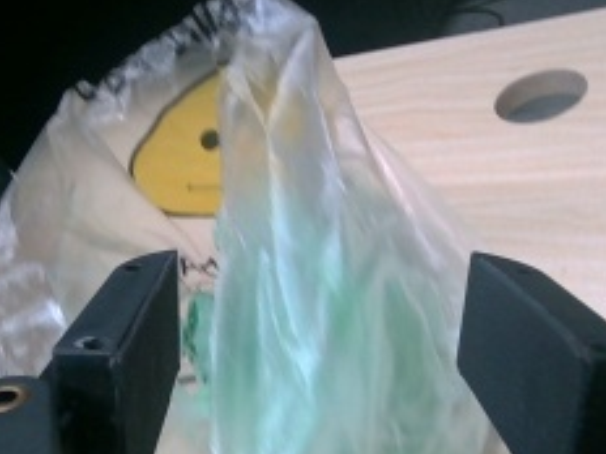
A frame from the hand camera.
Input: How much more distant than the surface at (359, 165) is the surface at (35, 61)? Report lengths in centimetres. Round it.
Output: Something like 99 centimetres.
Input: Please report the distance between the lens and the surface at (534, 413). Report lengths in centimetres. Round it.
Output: Approximately 8 centimetres.
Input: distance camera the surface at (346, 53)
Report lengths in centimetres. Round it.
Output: Looks like 157 centimetres.
